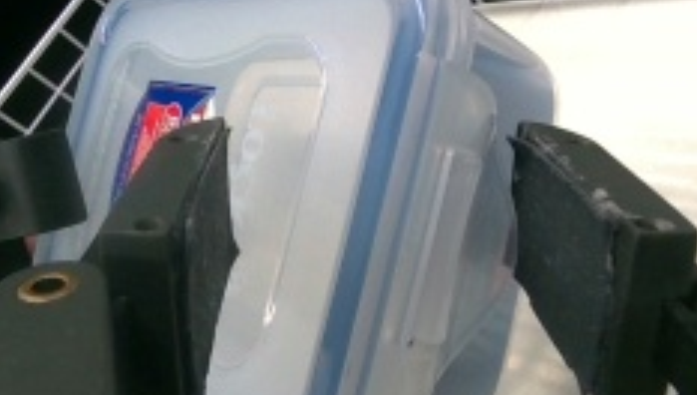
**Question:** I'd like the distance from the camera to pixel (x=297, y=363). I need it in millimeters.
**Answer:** ~92 mm

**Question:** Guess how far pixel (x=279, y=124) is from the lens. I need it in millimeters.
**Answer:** ~103 mm

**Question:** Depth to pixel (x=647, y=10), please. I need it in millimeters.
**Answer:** ~164 mm

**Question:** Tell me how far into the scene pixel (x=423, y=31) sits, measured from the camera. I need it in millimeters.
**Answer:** ~83 mm

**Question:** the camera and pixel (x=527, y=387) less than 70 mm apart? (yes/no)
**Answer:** no

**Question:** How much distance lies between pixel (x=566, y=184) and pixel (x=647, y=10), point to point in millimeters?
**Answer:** ~106 mm

